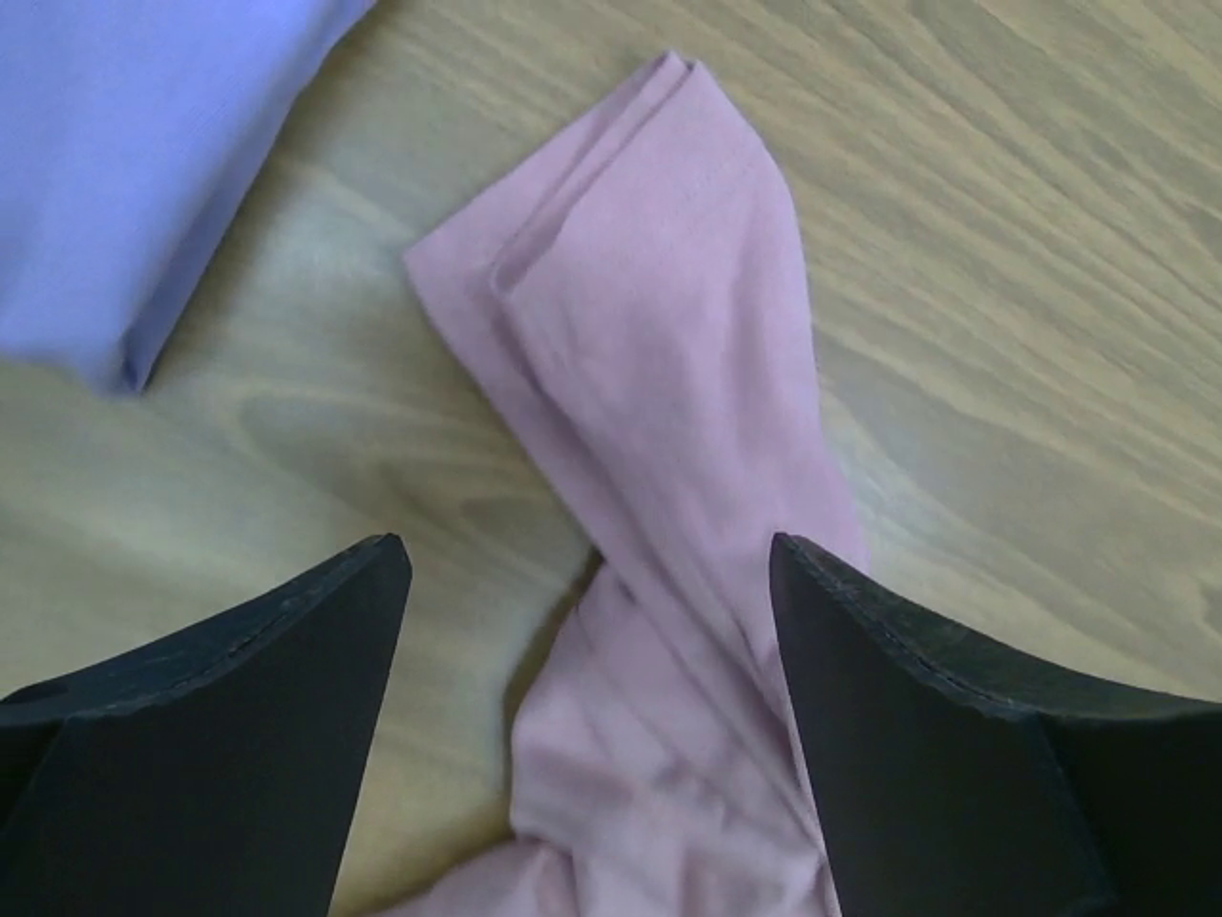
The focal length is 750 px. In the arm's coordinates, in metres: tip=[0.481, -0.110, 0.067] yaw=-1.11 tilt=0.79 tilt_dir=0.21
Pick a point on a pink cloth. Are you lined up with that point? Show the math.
Pink cloth: at (617, 291)
Spot straight below the gripper: (550, 510)
Gap right in the image ~ 0.016 m
Gap up in the image ~ 0.055 m
Image right, in the arm's axes = (cos(yaw), sin(yaw)) = (cos(-1.11), sin(-1.11)) = (0.445, -0.896)
Image up, in the arm's axes = (-sin(yaw), cos(yaw)) = (0.896, 0.445)
Move = gap right * image right + gap up * image up = 0.016 * (0.445, -0.896) + 0.055 * (0.896, 0.445) = (0.056, 0.010) m
Target = tip + move = (0.481, -0.110) + (0.056, 0.010) = (0.537, -0.100) m
Length of the move = sqrt(0.056**2 + 0.010**2) = 0.057 m
Lined up (within 0.02 m)? 0.057 >= 0.02, so no
